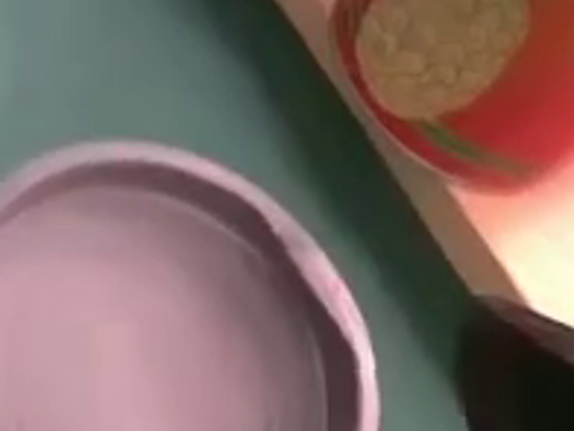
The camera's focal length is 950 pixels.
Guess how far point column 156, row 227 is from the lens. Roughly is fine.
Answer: 14 centimeters
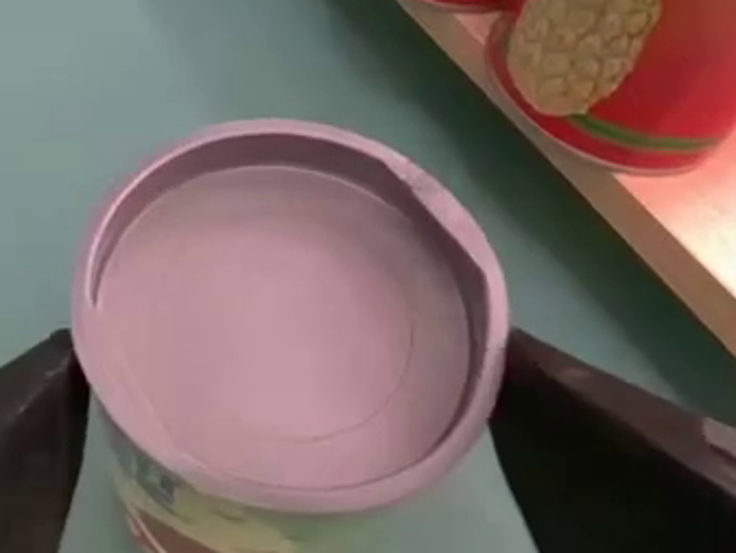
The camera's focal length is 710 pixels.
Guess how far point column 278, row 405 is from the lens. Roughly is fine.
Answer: 10 centimeters
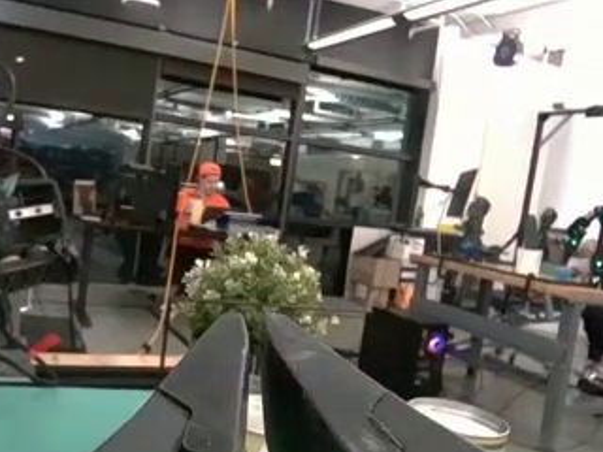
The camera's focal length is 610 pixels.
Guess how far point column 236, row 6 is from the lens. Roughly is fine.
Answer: 477 centimeters
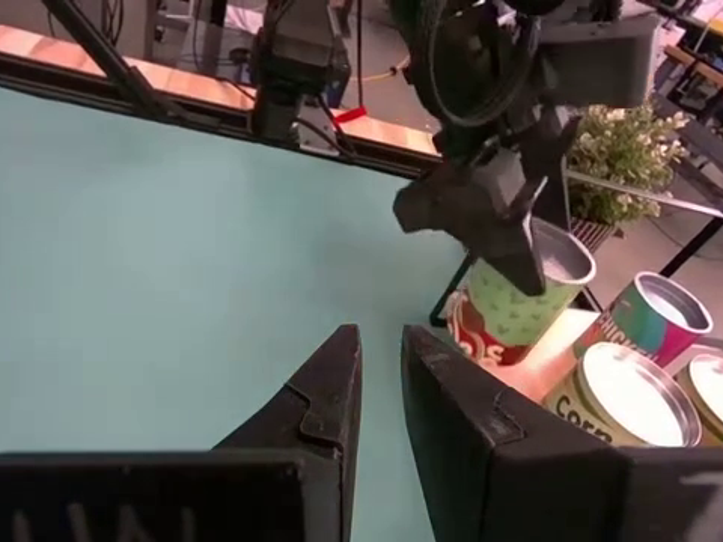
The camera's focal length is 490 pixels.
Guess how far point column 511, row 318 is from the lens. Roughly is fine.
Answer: 32 centimeters
